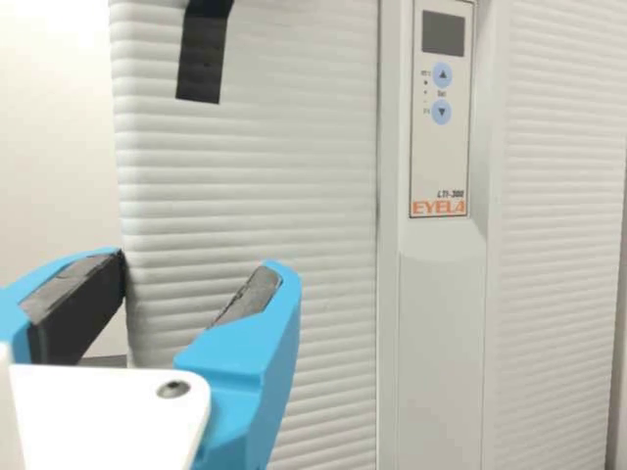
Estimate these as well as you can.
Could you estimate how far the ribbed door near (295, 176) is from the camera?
~25.8 cm
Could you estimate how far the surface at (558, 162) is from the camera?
~34.9 cm
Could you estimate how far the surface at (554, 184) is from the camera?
~34.9 cm
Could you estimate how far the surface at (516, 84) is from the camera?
~32.1 cm
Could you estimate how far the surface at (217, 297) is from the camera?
~24.8 cm
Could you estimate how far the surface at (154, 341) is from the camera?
~24.1 cm
